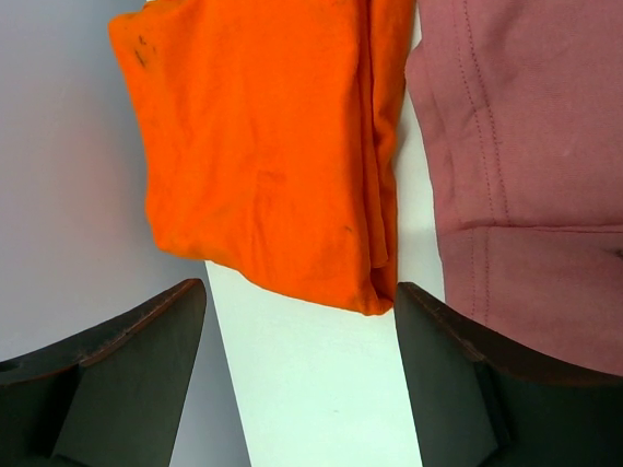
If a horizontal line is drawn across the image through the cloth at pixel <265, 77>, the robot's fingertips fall below it.
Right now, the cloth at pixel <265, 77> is 0.15 m from the gripper tips.
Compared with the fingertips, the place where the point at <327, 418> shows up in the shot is lower.
